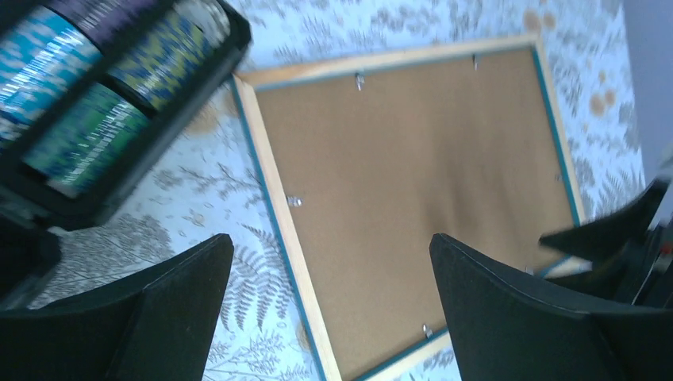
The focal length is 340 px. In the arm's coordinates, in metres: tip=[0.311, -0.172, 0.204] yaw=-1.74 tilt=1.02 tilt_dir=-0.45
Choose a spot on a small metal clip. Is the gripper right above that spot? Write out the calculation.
Small metal clip: at (358, 75)
Going straight down, the gripper lands at: (253, 229)
Error right in the image ≈ 0.110 m
Error up in the image ≈ 0.170 m
Image right, in the arm's axes = (cos(yaw), sin(yaw)) = (cos(-1.74), sin(-1.74)) = (-0.168, -0.986)
Image up, in the arm's axes = (-sin(yaw), cos(yaw)) = (0.986, -0.168)
Move = error right × image right + error up × image up = 0.110 × (-0.168, -0.986) + 0.170 × (0.986, -0.168) = (0.149, -0.137) m
Goal = tip + move = (0.311, -0.172) + (0.149, -0.137) = (0.460, -0.309) m
Length of the move = √(0.149² + (-0.137)²) = 0.202 m
Lined up (within 0.02 m)? 0.202 ≥ 0.02, so no
